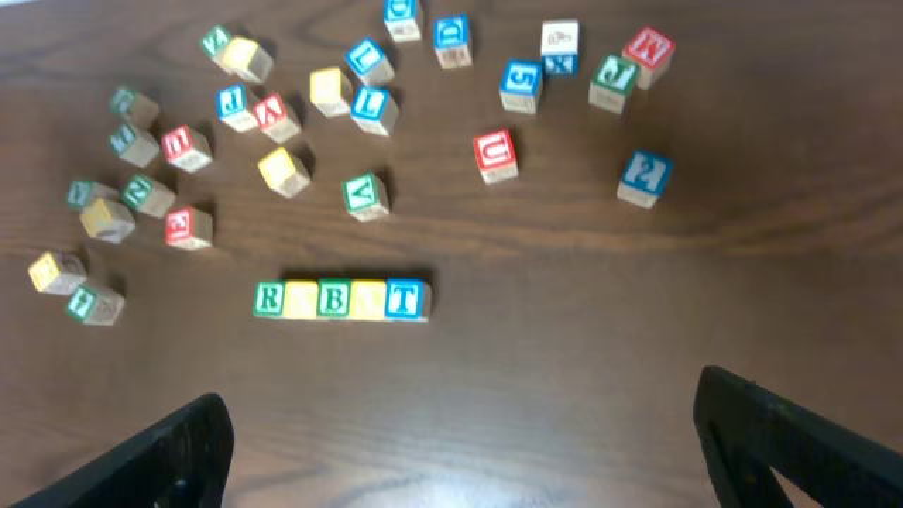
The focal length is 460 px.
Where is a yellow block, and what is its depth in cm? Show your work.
Location: (368, 289)
Opposite edges: (367, 281), (367, 319)
Span in pixels = 319 − 281 = 38 px
Physical span ≈ 3.1 cm
Depth = focal length × physical span / span in pixels = 460 × 3.1 / 38 = 37.5 cm
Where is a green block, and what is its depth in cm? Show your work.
Location: (333, 301)
Opposite edges: (334, 280), (334, 318)
Span in pixels = 318 − 280 = 38 px
Physical span ≈ 3.1 cm
Depth = focal length × physical span / span in pixels = 460 × 3.1 / 38 = 37.5 cm
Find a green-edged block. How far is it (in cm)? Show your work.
Location: (615, 76)
Opposite edges: (600, 67), (634, 81)
Span in pixels = √((634 − 600)² + (81 − 67)²) = 37 px
Physical span ≈ 2.9 cm
Depth = focal length × physical span / span in pixels = 460 × 2.9 / 37 = 36.1 cm
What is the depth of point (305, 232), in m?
0.433
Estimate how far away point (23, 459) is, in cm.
45.3
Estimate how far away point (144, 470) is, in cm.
7.0
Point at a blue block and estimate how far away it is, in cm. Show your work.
Location: (646, 174)
Opposite edges: (628, 165), (668, 180)
Span in pixels = √((668 − 628)² + (180 − 165)²) = 43 px
Physical span ≈ 3.0 cm
Depth = focal length × physical span / span in pixels = 460 × 3.0 / 43 = 32.1 cm
